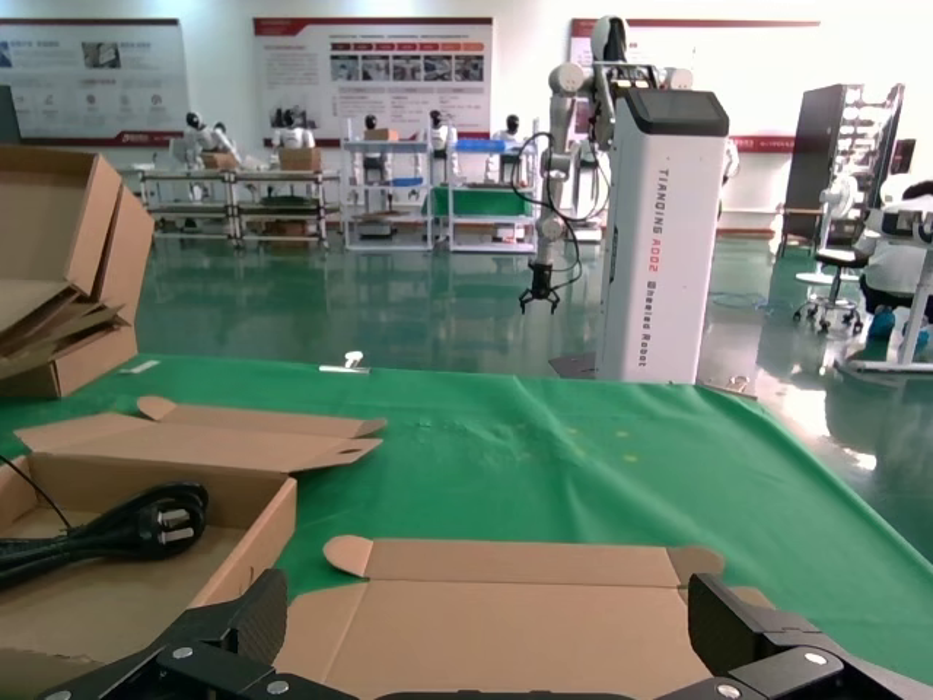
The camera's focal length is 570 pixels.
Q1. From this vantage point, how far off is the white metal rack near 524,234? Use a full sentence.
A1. From the lens, the white metal rack near 524,234 is about 546.5 cm away.

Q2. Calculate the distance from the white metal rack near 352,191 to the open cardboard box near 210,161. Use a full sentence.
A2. The white metal rack near 352,191 and the open cardboard box near 210,161 sit about 137.0 cm from each other.

